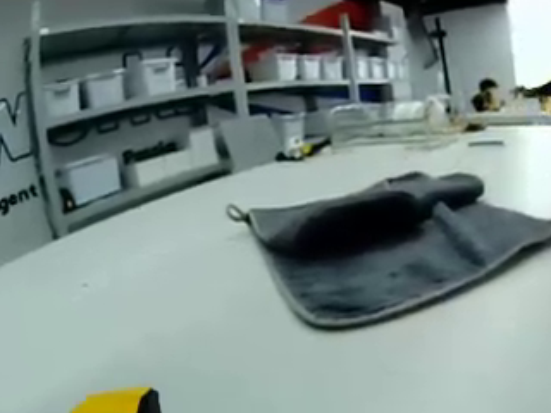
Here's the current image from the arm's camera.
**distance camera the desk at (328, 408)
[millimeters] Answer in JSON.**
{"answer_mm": 186}

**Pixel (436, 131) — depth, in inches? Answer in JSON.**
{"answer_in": 43.6}

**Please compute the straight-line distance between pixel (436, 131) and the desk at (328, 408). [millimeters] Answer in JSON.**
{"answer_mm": 1111}

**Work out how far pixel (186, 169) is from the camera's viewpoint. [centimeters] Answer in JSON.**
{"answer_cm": 264.6}

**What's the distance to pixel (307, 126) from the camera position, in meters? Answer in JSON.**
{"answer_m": 3.474}

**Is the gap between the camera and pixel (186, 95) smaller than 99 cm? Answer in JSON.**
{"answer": false}

